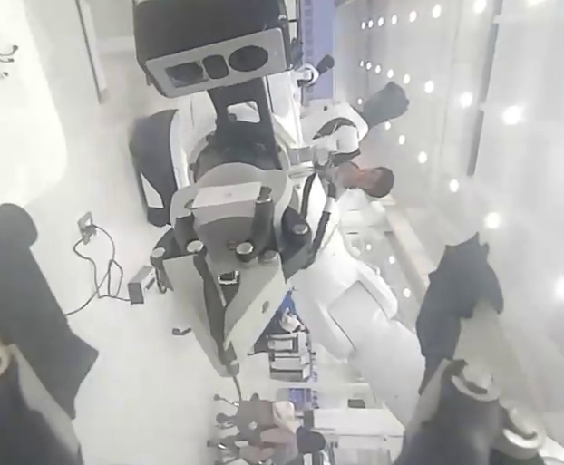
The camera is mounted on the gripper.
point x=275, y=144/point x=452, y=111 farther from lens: Point x=452, y=111.
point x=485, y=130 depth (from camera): 637 cm.
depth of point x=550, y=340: 537 cm.
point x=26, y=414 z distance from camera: 6 cm.
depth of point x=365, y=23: 722 cm.
